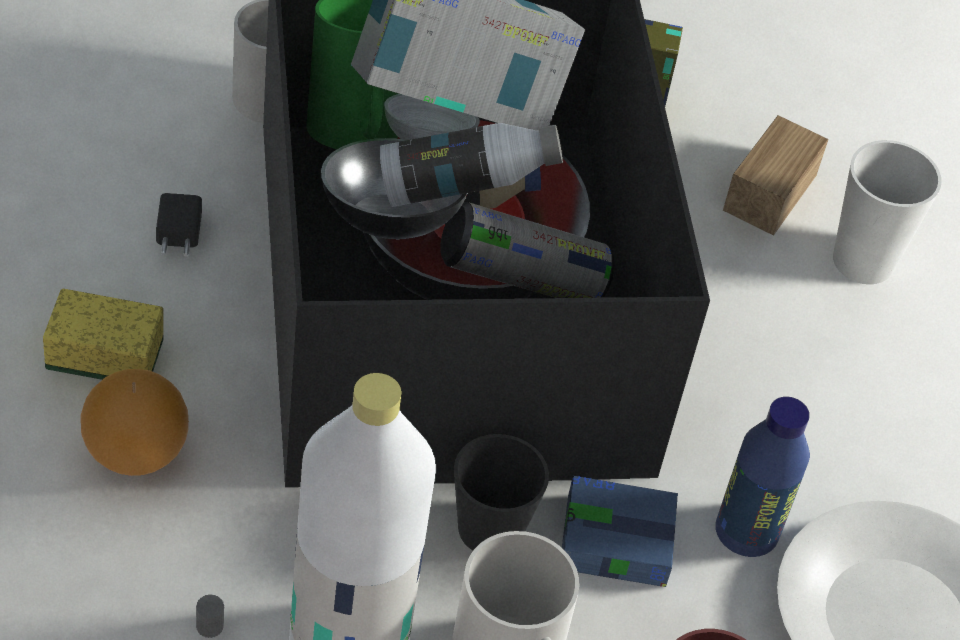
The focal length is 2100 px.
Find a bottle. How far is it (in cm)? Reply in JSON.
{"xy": [765, 480], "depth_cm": 158.0}
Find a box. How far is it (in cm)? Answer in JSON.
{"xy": [620, 530], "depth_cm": 162.3}
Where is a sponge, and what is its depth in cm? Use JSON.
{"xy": [101, 335], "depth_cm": 167.5}
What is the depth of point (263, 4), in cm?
188.0
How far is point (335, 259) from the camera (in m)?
1.805
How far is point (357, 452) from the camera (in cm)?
134.0
